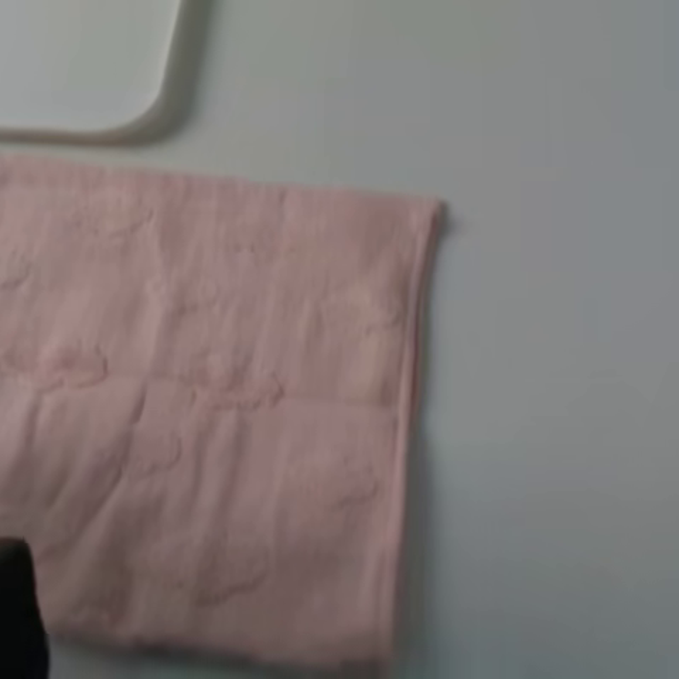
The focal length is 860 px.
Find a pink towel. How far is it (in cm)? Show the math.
Location: (156, 382)
Endpoints: (126, 645), (176, 175)
Size in pixels = √((176 − 126)² + (645 − 175)²) = 473 px
Actual size ≈ 22.9 cm
Distance from the camera = focal length × actual size / size in pixels = 860 × 22.9 / 473 = 41.6 cm
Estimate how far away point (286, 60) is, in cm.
48.0
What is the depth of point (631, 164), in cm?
44.7
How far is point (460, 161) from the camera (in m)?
0.449
